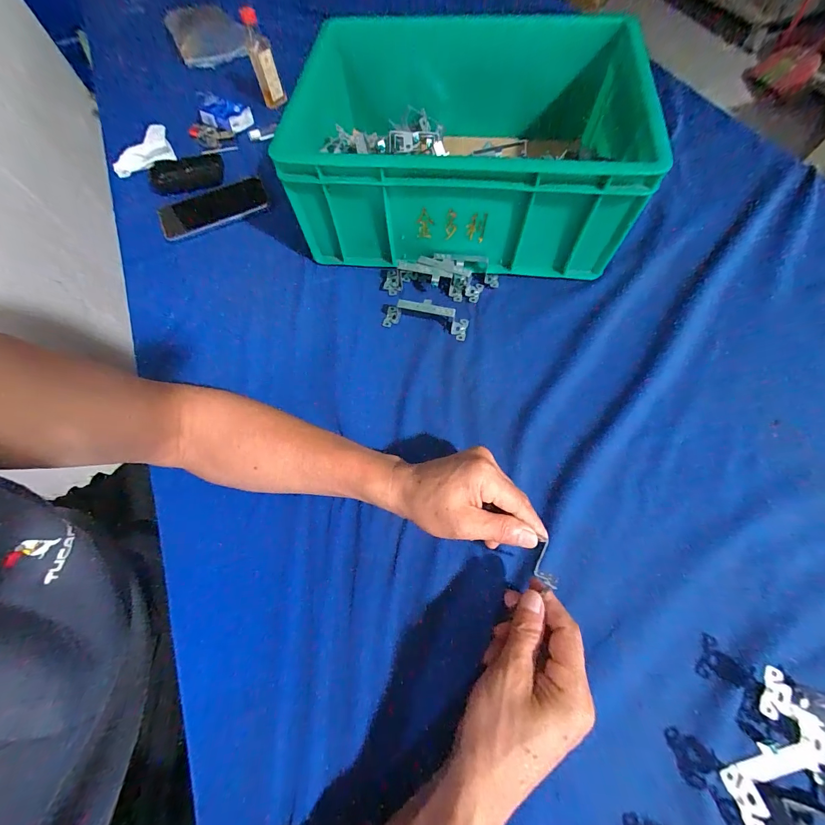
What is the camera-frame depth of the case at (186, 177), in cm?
56.2
